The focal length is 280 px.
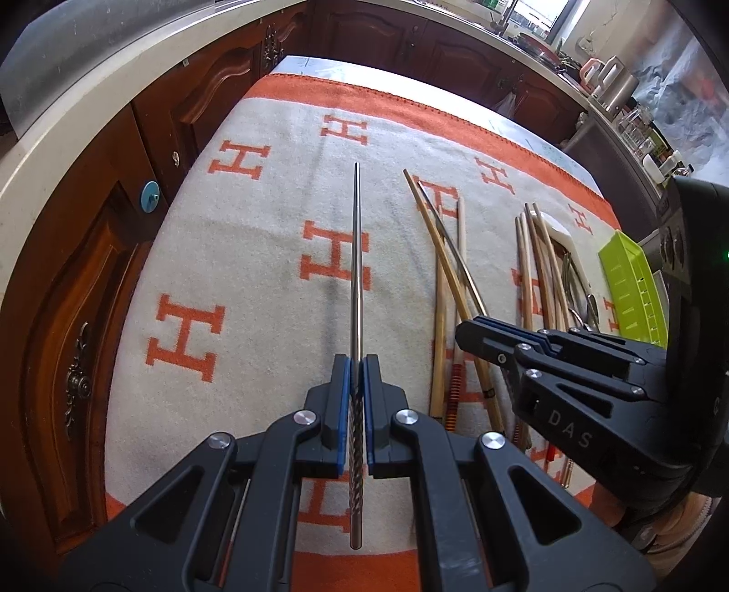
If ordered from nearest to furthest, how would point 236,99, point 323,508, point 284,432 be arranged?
point 284,432 → point 323,508 → point 236,99

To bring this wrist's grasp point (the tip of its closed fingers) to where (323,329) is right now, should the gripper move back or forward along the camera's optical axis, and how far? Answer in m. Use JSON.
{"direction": "forward", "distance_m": 0.030}

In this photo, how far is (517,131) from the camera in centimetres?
37.8

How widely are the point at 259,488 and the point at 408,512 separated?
0.12 meters

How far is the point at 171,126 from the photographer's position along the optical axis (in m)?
0.24

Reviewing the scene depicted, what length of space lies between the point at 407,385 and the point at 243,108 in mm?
298

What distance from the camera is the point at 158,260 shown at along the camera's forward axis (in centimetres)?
15.2

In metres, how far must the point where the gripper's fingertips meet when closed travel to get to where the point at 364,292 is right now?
0.06

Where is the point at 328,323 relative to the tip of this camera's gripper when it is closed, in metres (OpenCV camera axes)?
(-0.016, -0.013, 0.033)

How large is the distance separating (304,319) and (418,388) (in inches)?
3.13

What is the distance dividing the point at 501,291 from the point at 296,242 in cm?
16.2

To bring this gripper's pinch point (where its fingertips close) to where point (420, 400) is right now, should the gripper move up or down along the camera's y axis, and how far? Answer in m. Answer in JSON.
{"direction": "down", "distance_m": 0.034}

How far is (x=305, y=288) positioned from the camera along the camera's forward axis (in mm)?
169

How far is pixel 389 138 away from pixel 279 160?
0.379 ft

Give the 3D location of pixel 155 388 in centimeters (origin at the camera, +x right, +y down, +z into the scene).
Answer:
(-11.5, 5.8, 12.2)

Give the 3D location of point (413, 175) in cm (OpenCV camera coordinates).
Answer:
(5.2, -10.1, 23.8)

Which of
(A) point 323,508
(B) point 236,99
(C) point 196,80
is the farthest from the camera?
(B) point 236,99

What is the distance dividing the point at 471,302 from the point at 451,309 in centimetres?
1.9

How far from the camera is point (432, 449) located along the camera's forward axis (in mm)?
64

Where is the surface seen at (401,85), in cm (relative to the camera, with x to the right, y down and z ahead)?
(6.6, -30.0, 33.7)

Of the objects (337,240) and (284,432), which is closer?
(284,432)

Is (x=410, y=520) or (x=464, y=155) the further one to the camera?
(x=464, y=155)

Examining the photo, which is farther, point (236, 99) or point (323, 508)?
point (236, 99)

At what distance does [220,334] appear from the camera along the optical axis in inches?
5.73

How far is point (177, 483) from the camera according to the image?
0.05 m

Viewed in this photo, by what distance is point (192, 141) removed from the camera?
300mm

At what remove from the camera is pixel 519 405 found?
0.292ft
